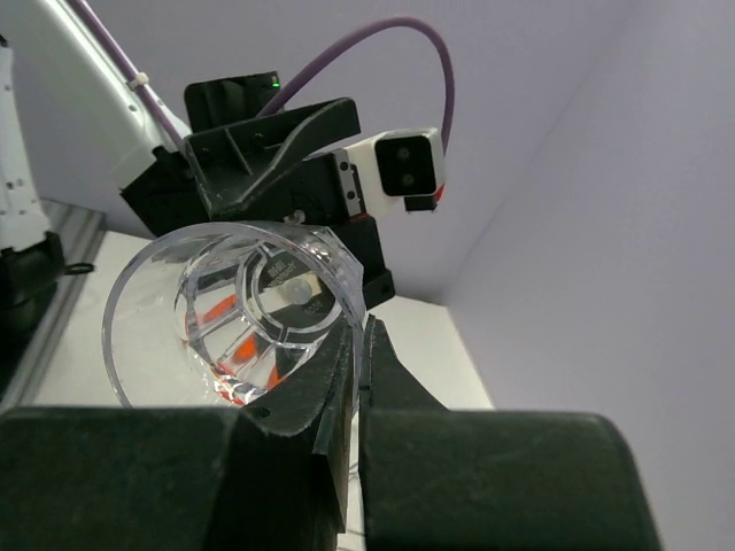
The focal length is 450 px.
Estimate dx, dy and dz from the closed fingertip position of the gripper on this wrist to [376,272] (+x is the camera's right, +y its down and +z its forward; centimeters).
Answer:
(0.5, -1.9, 16.9)

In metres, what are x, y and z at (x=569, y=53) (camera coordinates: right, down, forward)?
(0.337, -0.385, 0.782)

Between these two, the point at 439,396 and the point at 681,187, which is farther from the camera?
the point at 439,396

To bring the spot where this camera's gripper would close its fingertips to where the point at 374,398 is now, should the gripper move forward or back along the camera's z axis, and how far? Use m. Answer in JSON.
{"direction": "back", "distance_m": 0.068}

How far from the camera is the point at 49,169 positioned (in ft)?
2.35

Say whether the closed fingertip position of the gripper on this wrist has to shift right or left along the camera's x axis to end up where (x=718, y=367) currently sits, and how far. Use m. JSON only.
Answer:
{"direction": "right", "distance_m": 0.408}

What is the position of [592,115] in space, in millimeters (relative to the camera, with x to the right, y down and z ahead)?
(376, -276, 781)

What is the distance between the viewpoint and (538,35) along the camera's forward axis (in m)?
0.75

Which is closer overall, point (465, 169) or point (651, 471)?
point (651, 471)

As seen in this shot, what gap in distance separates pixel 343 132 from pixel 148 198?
0.605 feet

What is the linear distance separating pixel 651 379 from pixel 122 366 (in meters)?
0.64

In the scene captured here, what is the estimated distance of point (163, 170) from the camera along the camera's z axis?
0.34m

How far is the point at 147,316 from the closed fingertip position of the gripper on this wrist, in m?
0.07

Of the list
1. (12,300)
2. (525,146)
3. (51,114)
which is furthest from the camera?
(525,146)

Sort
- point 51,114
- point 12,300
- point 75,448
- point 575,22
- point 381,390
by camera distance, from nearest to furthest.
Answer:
1. point 75,448
2. point 381,390
3. point 12,300
4. point 51,114
5. point 575,22

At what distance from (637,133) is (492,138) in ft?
0.82

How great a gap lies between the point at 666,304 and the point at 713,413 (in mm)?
143

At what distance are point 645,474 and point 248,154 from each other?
61.8 centimetres

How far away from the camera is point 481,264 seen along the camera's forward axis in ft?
3.17

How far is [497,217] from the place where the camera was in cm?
95.2

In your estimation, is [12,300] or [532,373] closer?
[12,300]

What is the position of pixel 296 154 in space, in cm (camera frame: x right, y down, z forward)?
(-4.2, -6.2, 23.6)

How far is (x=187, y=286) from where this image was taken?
16.5 cm

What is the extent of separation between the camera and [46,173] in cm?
72.0

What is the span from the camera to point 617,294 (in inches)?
26.10

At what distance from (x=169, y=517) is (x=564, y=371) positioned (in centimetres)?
76.9

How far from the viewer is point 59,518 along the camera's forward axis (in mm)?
29
